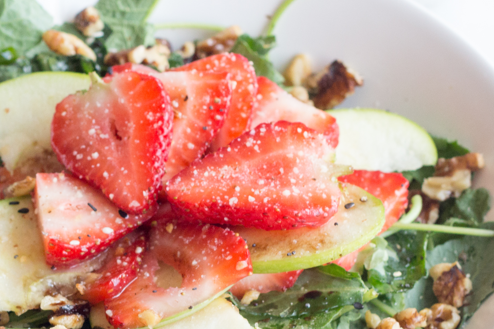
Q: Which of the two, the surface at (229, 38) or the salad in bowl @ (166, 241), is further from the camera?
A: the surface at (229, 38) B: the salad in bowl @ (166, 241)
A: A
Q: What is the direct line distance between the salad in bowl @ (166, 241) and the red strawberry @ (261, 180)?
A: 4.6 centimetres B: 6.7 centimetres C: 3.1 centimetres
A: C
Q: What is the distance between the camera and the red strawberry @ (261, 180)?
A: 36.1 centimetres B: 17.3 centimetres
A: A
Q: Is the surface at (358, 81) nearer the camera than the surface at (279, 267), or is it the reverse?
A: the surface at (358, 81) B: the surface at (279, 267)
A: B
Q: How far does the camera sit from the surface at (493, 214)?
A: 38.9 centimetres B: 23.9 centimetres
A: A
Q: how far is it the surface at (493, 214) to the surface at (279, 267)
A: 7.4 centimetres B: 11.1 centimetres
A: A
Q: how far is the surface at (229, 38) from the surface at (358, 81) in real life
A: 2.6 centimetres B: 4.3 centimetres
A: B
